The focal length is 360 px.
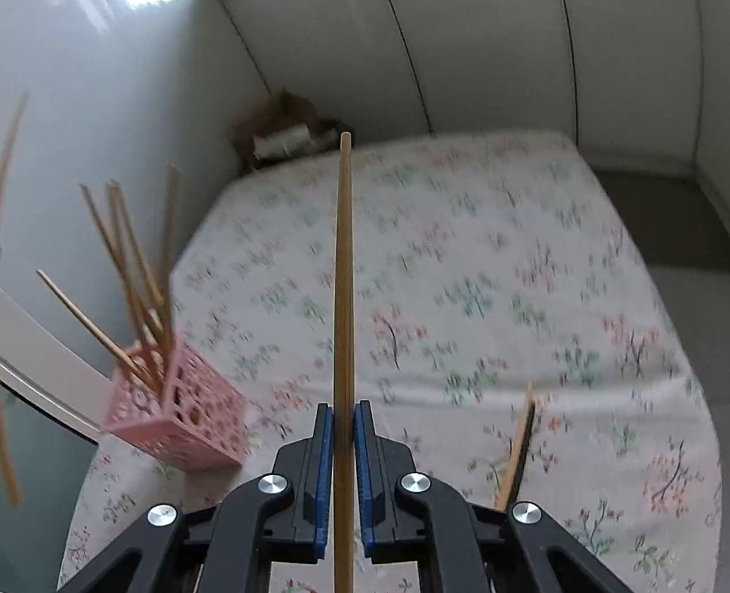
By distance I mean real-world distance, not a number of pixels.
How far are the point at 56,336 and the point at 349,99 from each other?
84.9 cm

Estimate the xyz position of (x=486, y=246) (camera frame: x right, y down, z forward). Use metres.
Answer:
(0.118, -0.050, 0.333)

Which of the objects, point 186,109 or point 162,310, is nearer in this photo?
point 162,310

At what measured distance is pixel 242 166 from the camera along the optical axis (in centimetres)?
78.6

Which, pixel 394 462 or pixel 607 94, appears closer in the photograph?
pixel 394 462

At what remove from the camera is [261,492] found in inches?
2.70

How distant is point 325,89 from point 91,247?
696mm

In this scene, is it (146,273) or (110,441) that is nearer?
(146,273)

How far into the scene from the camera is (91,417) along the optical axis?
320mm

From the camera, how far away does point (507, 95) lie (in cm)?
73.3

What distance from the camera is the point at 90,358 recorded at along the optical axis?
428 millimetres

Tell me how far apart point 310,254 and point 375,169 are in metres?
0.167

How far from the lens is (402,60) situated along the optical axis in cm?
73.1

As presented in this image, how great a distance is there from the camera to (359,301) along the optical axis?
1.109ft

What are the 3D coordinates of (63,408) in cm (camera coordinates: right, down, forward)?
(-34.6, 12.0, 28.6)

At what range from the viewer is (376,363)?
0.289 m

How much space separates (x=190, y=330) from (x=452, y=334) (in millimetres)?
296

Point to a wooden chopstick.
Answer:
(343, 305)
